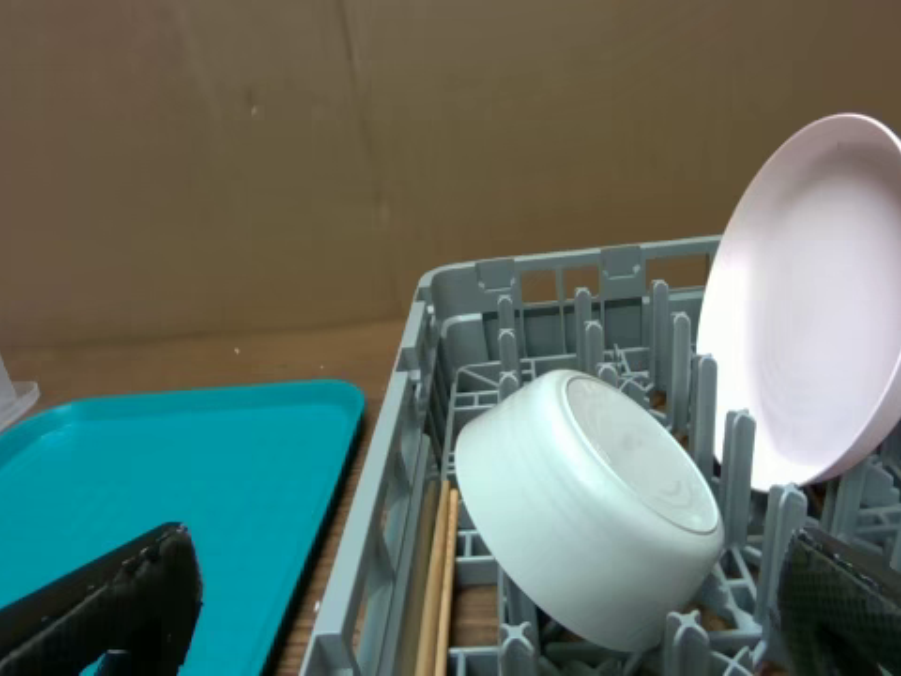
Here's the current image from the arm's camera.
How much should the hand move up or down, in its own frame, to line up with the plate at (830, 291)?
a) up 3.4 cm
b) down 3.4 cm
b
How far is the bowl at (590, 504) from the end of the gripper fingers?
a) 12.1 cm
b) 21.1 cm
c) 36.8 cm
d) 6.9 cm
a
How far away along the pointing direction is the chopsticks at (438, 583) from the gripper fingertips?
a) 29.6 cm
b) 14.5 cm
b
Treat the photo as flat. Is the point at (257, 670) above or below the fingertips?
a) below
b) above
a
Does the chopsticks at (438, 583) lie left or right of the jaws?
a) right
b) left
b
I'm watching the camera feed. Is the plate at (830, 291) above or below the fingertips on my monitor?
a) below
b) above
b
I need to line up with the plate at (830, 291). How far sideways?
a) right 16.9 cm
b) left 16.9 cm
a
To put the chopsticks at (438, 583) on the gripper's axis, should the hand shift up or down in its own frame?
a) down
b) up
a
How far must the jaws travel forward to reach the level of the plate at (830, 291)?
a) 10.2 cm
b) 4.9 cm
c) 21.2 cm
c
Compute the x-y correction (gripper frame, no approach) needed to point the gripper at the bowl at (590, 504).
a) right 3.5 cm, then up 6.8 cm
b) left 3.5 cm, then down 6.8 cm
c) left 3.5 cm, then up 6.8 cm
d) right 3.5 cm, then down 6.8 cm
d
